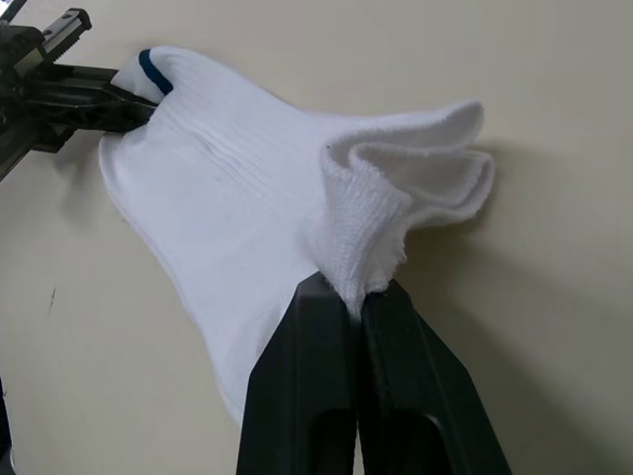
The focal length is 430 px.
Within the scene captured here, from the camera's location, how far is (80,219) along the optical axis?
0.22 meters

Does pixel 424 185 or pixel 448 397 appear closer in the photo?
pixel 448 397

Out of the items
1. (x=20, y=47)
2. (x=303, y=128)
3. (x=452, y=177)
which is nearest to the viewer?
(x=452, y=177)

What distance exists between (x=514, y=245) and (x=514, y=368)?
0.03 m

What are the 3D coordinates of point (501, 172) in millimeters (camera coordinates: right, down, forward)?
(48, -17, 111)

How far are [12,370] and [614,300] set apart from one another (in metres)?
0.24

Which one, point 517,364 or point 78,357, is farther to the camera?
point 78,357

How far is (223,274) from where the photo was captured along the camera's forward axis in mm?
142

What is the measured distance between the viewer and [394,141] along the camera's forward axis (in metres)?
0.10

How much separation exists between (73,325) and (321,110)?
14.6 centimetres

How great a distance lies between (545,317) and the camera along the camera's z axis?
0.10 m

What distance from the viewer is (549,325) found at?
0.09 m

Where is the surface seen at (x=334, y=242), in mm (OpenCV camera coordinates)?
(3, 1, 78)

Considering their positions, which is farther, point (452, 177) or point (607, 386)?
point (452, 177)

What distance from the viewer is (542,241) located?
0.10m

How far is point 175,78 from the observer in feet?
0.69

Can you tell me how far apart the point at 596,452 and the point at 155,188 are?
0.18 m

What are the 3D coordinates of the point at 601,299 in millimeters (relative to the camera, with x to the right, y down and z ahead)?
(61, 13, 92)

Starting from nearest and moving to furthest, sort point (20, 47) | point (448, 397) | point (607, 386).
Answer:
1. point (448, 397)
2. point (607, 386)
3. point (20, 47)

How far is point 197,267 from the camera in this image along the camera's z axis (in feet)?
0.51

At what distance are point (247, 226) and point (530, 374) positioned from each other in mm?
95

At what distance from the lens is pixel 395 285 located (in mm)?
81

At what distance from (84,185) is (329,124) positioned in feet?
0.52
